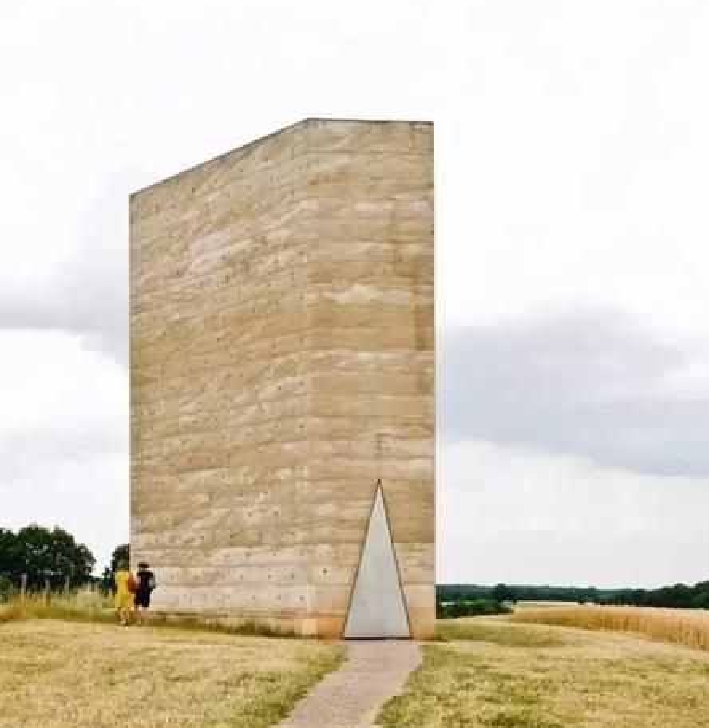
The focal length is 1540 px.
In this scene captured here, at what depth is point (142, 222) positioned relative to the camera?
3865 cm

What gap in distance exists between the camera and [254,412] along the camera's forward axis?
3268 cm

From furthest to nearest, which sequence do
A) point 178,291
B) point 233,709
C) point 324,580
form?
point 178,291 > point 324,580 > point 233,709

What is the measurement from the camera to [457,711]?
56.2 feet

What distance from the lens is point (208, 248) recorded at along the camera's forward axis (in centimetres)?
3521

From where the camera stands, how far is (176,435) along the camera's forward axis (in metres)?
36.1

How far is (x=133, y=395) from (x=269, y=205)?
26.6 feet

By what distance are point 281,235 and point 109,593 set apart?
19.4 meters

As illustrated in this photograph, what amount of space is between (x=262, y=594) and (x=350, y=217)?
8.00 metres

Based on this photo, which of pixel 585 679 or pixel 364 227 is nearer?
pixel 585 679

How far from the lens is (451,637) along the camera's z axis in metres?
31.5

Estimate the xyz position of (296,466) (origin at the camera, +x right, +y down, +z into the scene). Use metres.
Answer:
(-1.17, 2.06, 30.95)

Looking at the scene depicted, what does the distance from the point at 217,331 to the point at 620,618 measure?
1246cm

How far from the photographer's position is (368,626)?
30.4m

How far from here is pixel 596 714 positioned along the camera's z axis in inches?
687

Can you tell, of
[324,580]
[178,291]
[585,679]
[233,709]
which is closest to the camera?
[233,709]

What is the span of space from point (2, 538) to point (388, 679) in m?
56.3

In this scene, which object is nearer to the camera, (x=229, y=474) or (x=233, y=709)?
(x=233, y=709)

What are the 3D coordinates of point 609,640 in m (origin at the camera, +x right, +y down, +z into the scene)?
(4.86, 5.28, 29.86)

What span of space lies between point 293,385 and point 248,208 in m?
4.63

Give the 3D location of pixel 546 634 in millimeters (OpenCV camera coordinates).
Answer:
(3826, 5382, 31083)

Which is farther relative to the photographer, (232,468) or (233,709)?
(232,468)

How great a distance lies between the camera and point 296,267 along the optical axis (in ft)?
103
